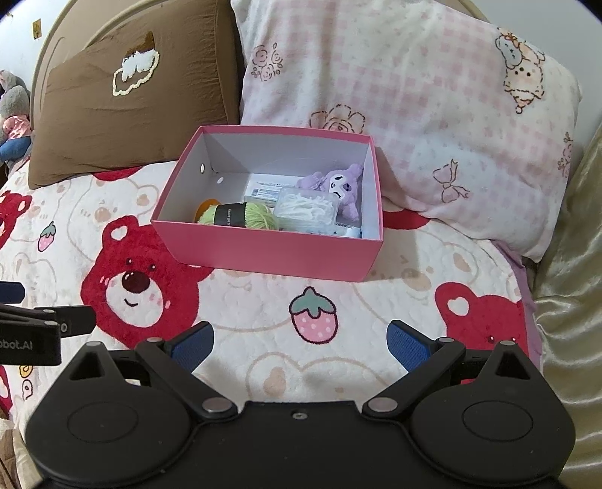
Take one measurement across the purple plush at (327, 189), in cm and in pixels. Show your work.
Real span ≈ 8.9 cm
Endpoints: (302, 188), (357, 192)
Span in the image = √((357 − 302)² + (192 − 188)²) = 55 px
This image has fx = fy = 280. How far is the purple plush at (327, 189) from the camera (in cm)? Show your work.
Depth = focal length × real span ÷ span in the image = 280 × 8.9 ÷ 55 = 45.3 cm
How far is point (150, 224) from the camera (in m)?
0.44
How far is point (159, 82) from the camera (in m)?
0.40
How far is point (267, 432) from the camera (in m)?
0.05
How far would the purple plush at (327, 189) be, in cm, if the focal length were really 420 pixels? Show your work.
Depth = focal length × real span ÷ span in the image = 420 × 8.9 ÷ 55 = 68.0 cm
